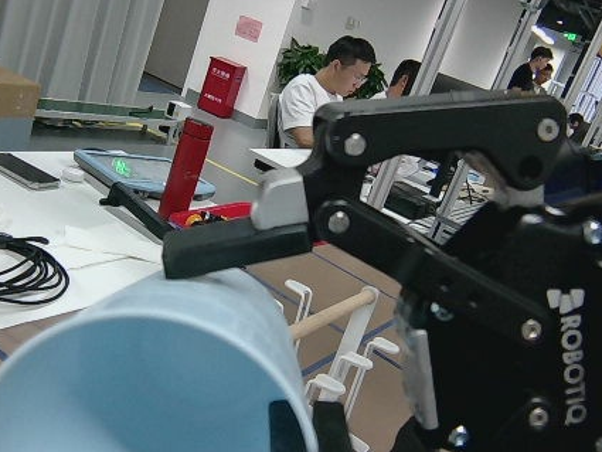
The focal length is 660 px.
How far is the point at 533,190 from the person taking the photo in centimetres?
17.6

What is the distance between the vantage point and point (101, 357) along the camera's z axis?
188mm

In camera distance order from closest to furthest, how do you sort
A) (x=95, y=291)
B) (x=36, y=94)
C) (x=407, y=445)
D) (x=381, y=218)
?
(x=381, y=218), (x=407, y=445), (x=95, y=291), (x=36, y=94)

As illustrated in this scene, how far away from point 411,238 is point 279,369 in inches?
1.89

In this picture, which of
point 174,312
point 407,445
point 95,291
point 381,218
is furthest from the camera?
point 95,291

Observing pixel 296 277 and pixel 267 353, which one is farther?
pixel 296 277

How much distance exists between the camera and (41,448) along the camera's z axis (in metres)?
0.167

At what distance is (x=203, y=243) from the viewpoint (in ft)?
0.536

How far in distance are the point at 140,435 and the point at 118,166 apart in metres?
1.364

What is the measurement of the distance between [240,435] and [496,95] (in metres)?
0.129

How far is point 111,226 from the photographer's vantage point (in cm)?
125.6

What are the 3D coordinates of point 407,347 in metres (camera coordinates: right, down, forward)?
(0.028, 0.033, 0.180)

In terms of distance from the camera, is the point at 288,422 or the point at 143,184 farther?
the point at 143,184

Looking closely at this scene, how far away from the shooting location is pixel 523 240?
0.174m

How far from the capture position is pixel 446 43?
1.313 metres

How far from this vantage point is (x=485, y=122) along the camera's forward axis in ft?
0.547

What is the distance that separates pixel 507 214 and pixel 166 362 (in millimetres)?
114

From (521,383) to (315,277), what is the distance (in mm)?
999

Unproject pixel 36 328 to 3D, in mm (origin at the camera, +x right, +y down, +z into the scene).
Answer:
(-298, 115, 728)

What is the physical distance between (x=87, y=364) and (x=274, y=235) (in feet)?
0.219

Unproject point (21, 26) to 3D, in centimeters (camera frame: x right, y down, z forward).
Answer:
(-166.8, -119.5, 381.2)

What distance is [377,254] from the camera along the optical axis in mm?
166
